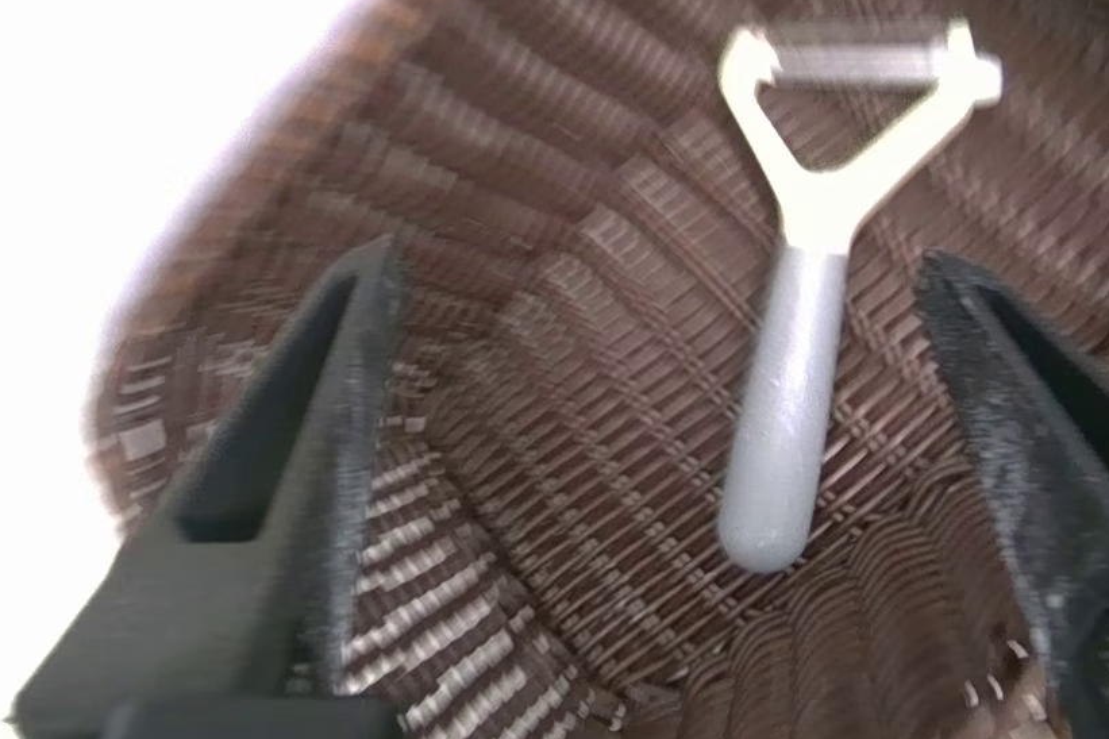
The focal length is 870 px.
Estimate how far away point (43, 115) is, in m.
0.183
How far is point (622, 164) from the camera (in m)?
0.272
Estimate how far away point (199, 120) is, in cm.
20.4
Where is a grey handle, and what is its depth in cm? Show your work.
Pixel: (774, 457)
Edge pixels: (755, 570), (814, 251)
Apparent size = sqrt((814 - 755)^2 + (570 - 251)^2) = 324 px
Actual size ≈ 8.4 cm
Depth = focal length * actual size / apparent size = 870 * 8.4 / 324 = 22.6 cm
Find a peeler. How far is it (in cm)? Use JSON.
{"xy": [816, 54], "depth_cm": 25.6}
